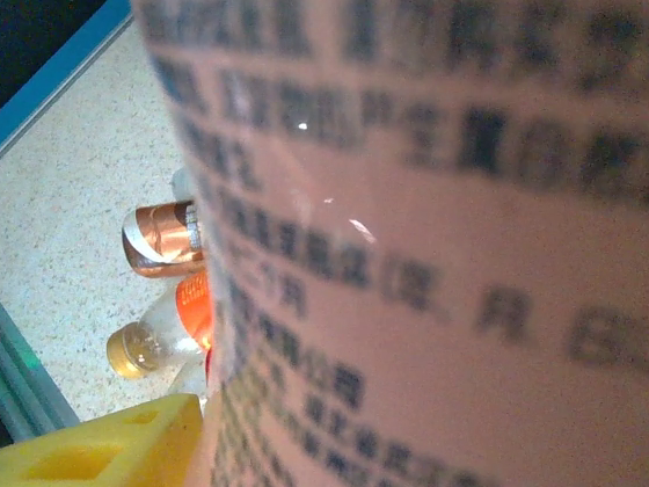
Farther one, the spot at (20,165) or the spot at (179,427)?
Answer: The spot at (20,165).
How distant is the spot at (50,0) from the spot at (68,23)? (Unit: inches)
Answer: About 1.3 inches.
Compute the depth of the spot at (50,0) in camera coordinates. (Unit: inches)
Answer: About 23.4 inches.
